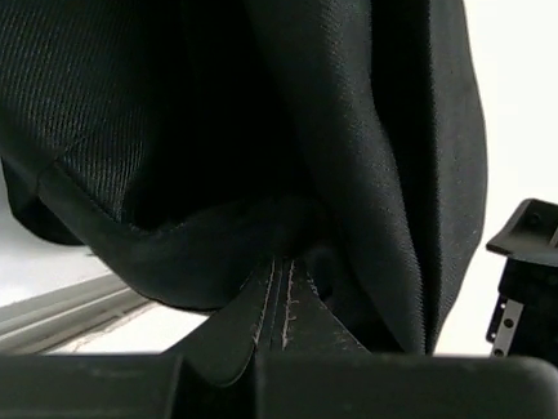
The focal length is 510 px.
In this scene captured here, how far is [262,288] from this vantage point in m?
0.115

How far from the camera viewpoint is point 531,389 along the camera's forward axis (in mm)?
32

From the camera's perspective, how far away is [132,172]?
5.19 inches

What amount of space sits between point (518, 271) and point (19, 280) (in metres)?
0.250

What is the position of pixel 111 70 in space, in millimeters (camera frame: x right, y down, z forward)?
(-43, -35, 131)

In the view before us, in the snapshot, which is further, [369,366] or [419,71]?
[419,71]

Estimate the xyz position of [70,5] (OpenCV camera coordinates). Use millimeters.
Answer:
(-50, -49, 124)

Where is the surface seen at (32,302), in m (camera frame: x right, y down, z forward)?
(-0.096, 0.036, 0.200)

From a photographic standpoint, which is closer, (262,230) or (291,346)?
(291,346)

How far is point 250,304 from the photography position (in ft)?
0.340

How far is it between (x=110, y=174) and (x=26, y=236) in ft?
0.229

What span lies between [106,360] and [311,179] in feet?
0.337

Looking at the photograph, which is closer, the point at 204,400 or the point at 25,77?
the point at 204,400

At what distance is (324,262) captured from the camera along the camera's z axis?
0.139 metres

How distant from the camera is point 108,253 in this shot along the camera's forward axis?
0.130 metres

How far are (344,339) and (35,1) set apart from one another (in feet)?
0.335

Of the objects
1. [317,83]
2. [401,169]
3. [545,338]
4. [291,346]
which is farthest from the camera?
[545,338]

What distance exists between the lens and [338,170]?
123 mm

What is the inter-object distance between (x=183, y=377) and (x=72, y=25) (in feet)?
0.360

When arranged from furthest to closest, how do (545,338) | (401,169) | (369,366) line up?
(545,338), (401,169), (369,366)

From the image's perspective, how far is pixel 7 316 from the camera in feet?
0.620

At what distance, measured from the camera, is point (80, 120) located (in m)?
0.124
